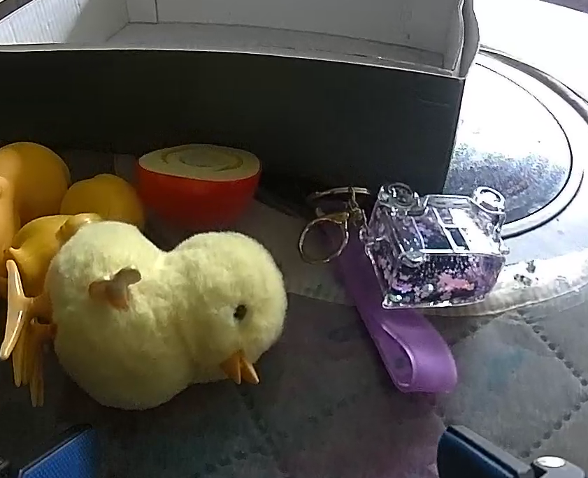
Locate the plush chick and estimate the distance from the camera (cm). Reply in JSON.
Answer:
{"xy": [165, 316], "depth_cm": 14.0}

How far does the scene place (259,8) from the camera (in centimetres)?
38.4

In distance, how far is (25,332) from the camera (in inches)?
5.57

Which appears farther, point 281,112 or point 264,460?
point 281,112

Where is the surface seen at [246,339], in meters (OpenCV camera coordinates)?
(-0.014, 0.030, 0.153)

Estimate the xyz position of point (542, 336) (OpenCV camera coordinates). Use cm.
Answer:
(10.0, 3.6, 18.9)

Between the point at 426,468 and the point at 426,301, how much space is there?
63mm

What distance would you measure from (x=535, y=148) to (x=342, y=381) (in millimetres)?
205

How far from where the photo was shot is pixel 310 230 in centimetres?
22.7

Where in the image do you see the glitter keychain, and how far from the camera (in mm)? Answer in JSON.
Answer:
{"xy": [437, 246], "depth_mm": 181}

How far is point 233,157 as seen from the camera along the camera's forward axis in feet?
0.742

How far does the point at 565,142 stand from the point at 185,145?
23.4 cm

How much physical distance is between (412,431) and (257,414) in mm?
52

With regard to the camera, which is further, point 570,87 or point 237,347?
point 570,87

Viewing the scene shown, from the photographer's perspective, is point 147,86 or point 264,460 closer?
point 264,460

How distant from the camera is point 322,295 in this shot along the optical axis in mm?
205

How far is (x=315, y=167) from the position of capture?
25.1cm

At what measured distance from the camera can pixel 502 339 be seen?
0.188m

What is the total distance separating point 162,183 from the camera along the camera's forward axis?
205 mm
